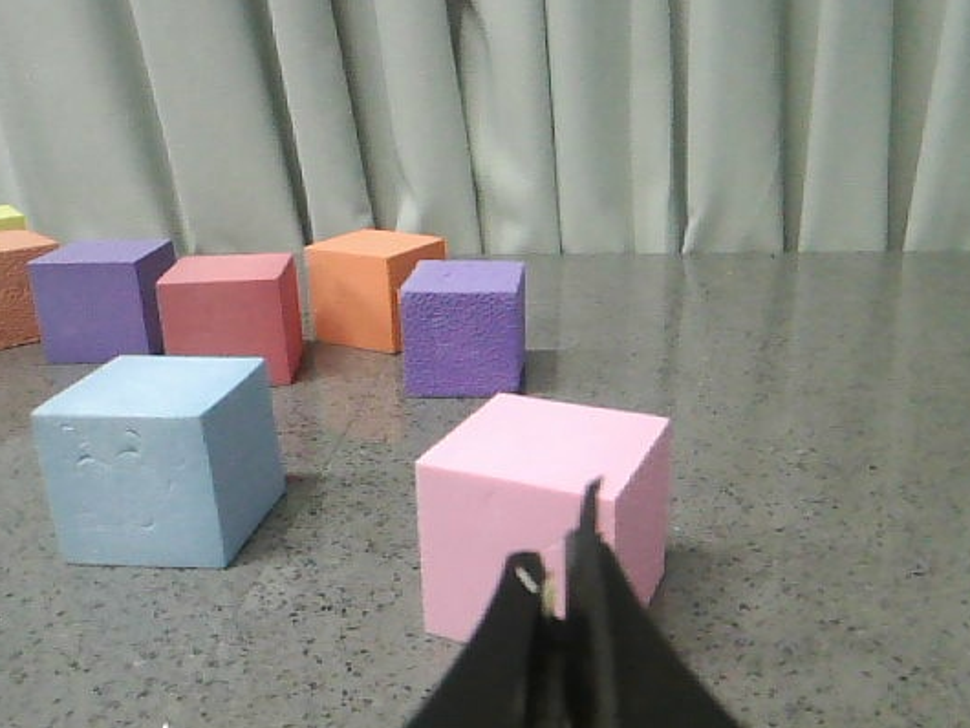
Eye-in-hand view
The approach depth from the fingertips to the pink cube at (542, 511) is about 123 millimetres.
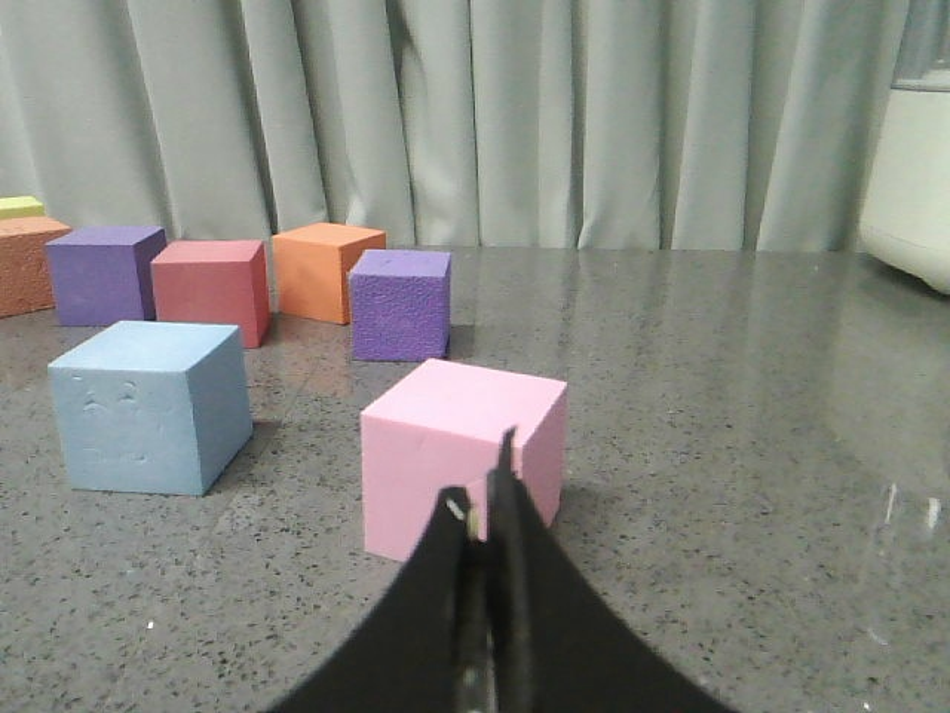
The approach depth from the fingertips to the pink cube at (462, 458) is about 123 millimetres.
